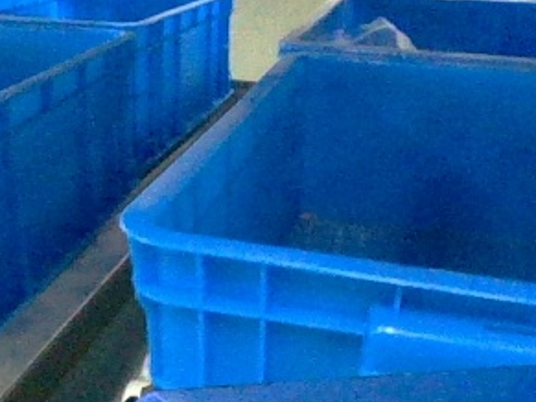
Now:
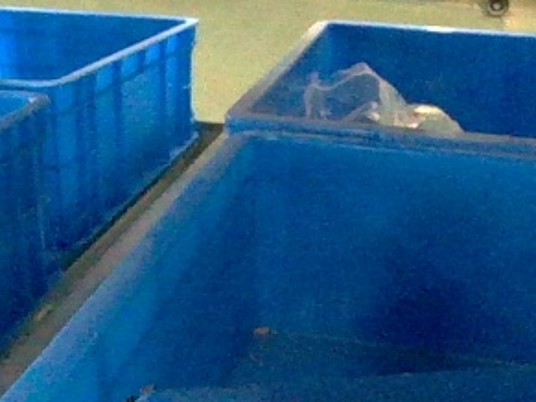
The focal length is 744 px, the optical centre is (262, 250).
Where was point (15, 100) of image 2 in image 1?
[109, 34]
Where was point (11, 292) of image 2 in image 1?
[106, 184]
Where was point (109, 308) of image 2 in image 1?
[228, 129]
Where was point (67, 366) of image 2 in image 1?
[210, 151]
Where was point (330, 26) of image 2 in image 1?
out of view
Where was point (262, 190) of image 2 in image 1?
[308, 99]
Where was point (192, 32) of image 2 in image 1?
out of view
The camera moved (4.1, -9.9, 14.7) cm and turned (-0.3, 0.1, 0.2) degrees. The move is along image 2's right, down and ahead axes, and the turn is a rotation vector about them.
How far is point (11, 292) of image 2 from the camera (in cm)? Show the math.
Same point in image 1: (106, 184)
Lens distortion: small
Without the rotation = (106, 184) rotated by (0.3, -0.1, -0.2) degrees = (104, 181)
Parallax in y = 181 − 292 = -111 px
Pixels from centre = 181 − 250 = -69 px
Depth = (focal length × move down − pixels from centre × move ahead) / parallax = (744 × (-9.9) − (-69) × 14.7) / (-111) = (-7365.6 − (-1014.3)) / (-111) = -6351.3 / (-111) = 57.2 cm
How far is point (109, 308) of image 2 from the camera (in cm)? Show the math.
Same point in image 1: (228, 129)
Lens distortion: small
Without the rotation = (228, 129) rotated by (0.3, -0.1, -0.2) degrees = (226, 125)
Parallax in y = 125 − 308 = -183 px
Pixels from centre = 125 − 250 = -125 px
Depth = (focal length × move down − pixels from centre × move ahead) / parallax = (744 × (-9.9) − (-125) × 14.7) / (-183) = (-7365.6 − (-1837.5)) / (-183) = -5528.1 / (-183) = 30.2 cm
